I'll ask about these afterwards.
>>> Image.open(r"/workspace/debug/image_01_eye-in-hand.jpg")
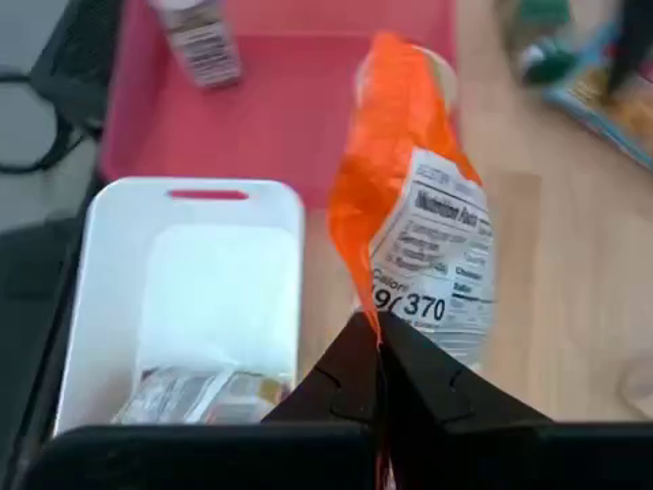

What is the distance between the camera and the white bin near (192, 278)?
About 35.3 centimetres.

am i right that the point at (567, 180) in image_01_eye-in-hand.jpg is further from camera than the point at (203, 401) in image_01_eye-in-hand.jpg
yes

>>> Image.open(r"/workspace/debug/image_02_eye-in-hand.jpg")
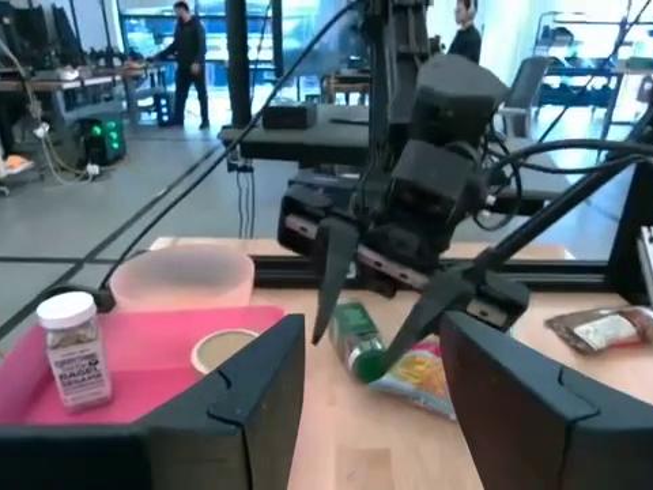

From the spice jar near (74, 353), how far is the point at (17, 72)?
Around 439.3 centimetres.

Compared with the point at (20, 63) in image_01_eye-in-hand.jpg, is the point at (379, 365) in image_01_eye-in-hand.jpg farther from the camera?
no

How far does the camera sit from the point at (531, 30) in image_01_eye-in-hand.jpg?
Maybe 35.6 centimetres.

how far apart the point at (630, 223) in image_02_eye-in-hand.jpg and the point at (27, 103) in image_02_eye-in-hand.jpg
Close to 468.1 centimetres.

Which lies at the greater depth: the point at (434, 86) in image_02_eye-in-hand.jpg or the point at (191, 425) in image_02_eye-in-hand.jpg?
That would be the point at (434, 86) in image_02_eye-in-hand.jpg.

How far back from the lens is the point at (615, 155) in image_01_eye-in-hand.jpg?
I'd say 37.0 centimetres.

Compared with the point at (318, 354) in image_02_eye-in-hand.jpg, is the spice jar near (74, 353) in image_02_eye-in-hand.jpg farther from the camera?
no

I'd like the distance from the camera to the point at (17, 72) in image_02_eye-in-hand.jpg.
Depth: 372.6 centimetres.

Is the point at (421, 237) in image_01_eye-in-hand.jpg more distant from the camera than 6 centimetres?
yes

